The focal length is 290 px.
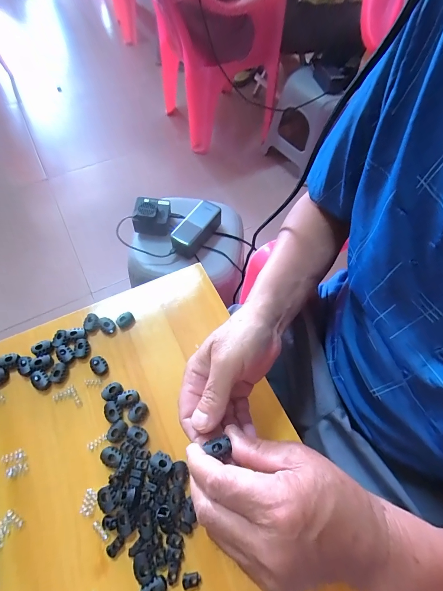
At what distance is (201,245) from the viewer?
26.27 inches

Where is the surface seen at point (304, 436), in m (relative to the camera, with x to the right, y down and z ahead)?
(0.110, 0.187, 0.388)

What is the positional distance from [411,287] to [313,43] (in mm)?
1366

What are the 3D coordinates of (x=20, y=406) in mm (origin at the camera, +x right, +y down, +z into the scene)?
(-217, 119, 316)

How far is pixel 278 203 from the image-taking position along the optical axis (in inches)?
44.71

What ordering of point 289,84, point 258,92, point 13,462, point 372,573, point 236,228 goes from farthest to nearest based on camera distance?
1. point 258,92
2. point 289,84
3. point 236,228
4. point 13,462
5. point 372,573

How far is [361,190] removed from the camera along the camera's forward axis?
0.907 feet

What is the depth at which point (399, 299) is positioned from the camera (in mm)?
261

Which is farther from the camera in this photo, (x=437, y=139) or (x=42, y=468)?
(x=42, y=468)

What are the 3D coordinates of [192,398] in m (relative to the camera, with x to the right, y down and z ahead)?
(-0.026, 0.090, 0.256)

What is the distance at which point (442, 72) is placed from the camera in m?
0.188

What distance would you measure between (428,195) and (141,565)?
0.382 metres

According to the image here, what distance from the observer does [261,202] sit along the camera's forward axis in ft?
3.747

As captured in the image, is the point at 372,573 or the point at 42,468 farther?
the point at 42,468

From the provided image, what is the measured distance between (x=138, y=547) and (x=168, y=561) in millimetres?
29

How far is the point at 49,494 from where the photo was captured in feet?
0.931

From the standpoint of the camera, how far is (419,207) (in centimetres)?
22.1

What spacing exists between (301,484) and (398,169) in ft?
0.783

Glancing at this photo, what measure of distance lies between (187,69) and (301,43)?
1.517ft

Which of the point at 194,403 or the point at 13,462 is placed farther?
the point at 13,462

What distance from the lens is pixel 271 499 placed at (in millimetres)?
177

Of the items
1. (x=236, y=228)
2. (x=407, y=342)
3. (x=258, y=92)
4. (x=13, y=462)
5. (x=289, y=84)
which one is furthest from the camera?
(x=258, y=92)

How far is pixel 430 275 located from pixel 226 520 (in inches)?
9.07
